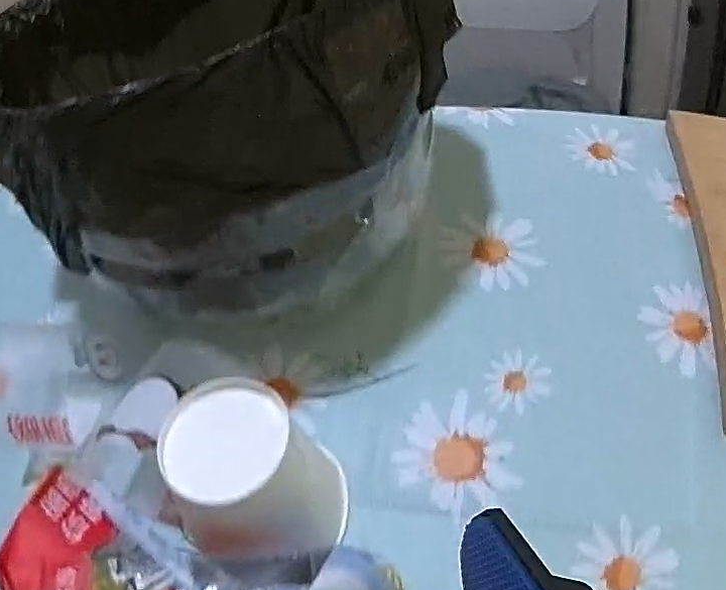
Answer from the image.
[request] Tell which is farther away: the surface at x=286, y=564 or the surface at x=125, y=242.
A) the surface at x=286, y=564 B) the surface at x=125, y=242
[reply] B
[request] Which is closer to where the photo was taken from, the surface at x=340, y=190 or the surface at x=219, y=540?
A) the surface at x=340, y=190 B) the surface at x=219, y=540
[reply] B
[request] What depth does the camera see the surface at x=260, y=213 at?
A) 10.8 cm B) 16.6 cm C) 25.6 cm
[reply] C
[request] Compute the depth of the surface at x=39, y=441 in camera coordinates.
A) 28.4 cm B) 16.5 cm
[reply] A
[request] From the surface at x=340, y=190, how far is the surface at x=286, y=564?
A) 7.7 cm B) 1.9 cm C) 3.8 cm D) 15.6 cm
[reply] D
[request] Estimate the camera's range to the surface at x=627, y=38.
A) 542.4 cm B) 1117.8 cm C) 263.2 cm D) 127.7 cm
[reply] D
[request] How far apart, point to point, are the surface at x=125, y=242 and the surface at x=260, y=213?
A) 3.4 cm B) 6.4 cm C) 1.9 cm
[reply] B
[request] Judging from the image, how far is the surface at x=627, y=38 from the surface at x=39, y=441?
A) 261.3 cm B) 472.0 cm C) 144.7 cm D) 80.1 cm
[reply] C
